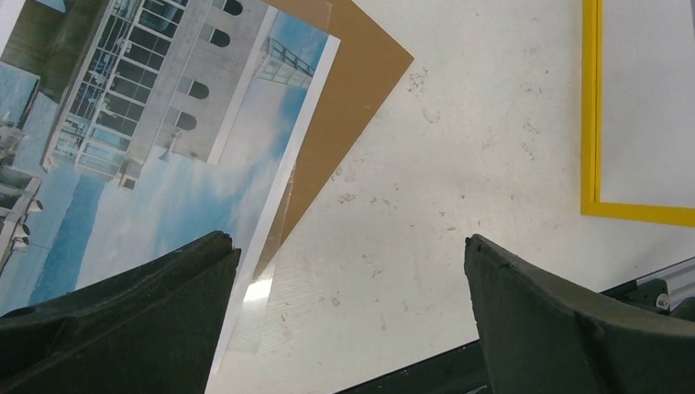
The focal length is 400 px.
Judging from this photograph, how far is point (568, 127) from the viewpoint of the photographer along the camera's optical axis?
1.833ft

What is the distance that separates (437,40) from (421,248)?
0.864 ft

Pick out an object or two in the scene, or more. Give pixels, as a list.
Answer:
- clear sheet (262, 295)

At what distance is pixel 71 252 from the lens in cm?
39.2

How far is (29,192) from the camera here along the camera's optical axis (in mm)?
381

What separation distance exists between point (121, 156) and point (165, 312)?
358 millimetres

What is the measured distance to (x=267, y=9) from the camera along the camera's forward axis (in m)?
0.434

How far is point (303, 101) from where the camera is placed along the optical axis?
44.9 cm

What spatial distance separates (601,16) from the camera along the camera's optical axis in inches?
21.96

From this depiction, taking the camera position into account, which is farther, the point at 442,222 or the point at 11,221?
the point at 442,222

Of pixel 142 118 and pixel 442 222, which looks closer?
pixel 142 118

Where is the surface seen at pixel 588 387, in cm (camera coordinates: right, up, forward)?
(4.1, -3.2, 6.6)

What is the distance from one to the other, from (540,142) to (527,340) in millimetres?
521

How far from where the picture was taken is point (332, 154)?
1.516 ft

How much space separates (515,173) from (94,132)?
50.1 centimetres

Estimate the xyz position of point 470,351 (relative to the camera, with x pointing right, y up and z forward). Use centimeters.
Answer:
(16.6, -20.6, 52.5)

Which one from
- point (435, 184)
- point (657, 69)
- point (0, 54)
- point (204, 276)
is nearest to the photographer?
point (204, 276)

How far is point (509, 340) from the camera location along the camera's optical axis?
104mm
